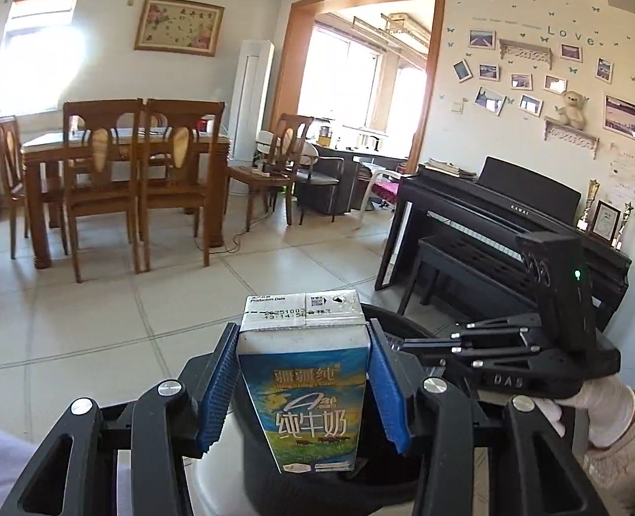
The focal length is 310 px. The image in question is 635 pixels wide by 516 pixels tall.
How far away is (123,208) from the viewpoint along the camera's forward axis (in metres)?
1.452

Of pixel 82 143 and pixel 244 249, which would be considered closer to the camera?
pixel 82 143

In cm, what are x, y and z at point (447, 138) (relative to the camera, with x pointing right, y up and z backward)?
(88.3, 79.8, -183.4)

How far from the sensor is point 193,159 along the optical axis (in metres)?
1.592

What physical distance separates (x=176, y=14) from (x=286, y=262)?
2.980 m

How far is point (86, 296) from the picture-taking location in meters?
1.282

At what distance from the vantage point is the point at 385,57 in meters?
3.921

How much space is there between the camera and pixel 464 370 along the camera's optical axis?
183 millimetres

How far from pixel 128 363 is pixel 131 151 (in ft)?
3.450

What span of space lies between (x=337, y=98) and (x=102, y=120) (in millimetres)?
3524

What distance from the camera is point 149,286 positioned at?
150.5 cm

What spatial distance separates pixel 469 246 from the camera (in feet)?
5.161

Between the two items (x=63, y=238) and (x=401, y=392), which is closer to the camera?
(x=401, y=392)

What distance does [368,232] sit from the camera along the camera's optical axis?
3.142 metres

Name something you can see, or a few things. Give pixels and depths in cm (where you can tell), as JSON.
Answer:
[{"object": "tiled floor", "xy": [60, 309], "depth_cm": 112.1}, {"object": "black trash bin", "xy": [310, 504]}, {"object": "black piano", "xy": [500, 240], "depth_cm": 121.7}]

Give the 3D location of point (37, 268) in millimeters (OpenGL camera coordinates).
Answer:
(-1730, -72, -1323)

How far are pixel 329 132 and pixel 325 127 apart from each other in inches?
2.80

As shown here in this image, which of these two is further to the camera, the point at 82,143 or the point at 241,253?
the point at 241,253
